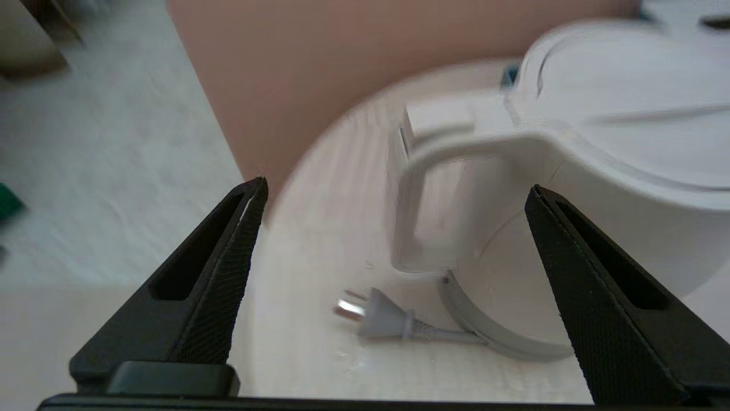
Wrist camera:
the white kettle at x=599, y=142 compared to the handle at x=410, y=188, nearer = white kettle
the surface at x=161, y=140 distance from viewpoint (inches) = 56.7
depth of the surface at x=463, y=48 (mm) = 486
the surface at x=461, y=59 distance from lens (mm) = 498
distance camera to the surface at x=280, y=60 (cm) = 50.5
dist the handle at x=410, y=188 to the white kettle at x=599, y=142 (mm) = 77
